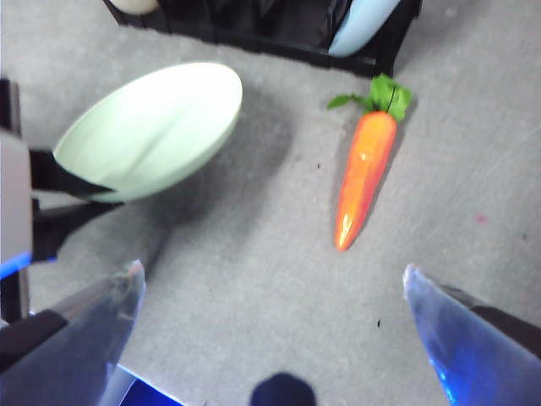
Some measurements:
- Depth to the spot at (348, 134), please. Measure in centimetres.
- approx. 40.9 cm
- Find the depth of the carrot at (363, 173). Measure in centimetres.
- approx. 35.6 cm
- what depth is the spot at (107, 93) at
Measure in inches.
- approx. 19.5 in
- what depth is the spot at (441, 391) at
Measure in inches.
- approx. 2.9 in
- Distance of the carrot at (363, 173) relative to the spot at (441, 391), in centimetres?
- approx. 29.4 cm
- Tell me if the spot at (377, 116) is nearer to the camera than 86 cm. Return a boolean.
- true
